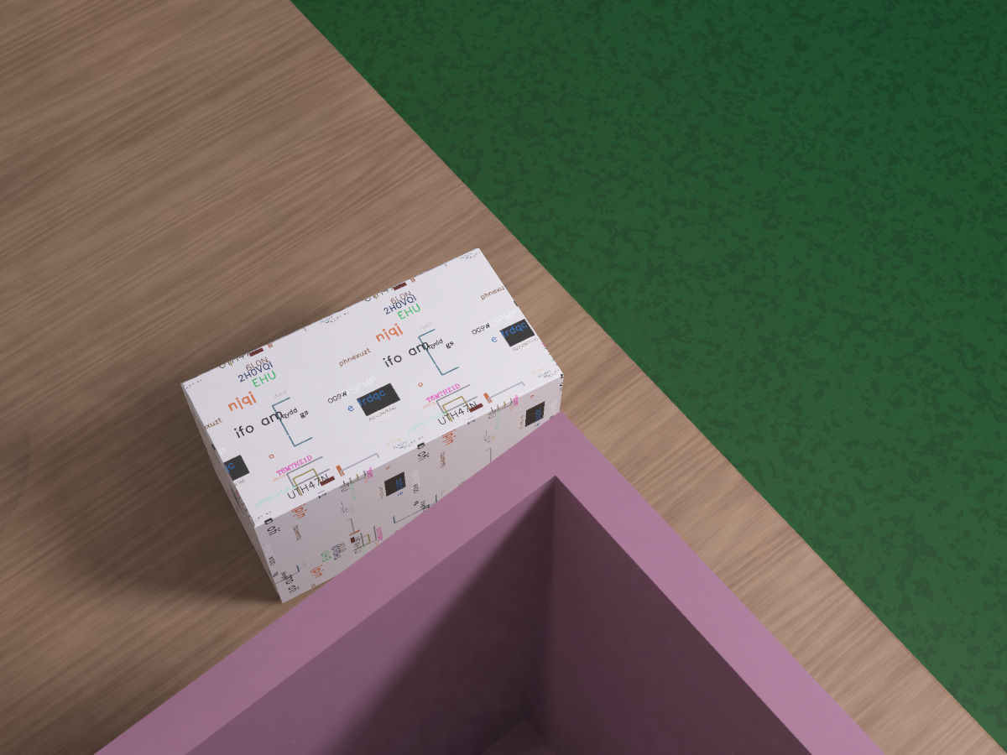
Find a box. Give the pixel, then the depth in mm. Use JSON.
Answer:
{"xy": [372, 416], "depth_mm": 476}

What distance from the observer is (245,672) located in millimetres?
287

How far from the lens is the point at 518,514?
0.313 meters

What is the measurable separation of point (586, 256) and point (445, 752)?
1012mm

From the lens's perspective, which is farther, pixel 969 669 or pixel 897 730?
pixel 969 669

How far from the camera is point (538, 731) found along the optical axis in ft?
1.624

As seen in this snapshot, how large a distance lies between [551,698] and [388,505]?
0.099 m

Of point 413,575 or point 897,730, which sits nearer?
point 413,575

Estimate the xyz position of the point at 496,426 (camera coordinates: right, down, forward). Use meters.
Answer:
(-0.003, 0.018, 0.493)

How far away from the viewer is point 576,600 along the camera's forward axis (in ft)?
1.169

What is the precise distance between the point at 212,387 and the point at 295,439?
0.123ft

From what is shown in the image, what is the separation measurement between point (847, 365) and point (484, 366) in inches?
37.31

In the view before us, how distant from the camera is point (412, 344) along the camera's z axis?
491mm

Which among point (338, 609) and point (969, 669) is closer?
point (338, 609)

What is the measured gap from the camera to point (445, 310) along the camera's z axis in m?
0.498

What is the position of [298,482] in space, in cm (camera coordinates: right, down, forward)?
(-7.1, 3.6, 46.3)

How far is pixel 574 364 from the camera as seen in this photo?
0.578 metres

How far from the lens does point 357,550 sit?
52.0cm
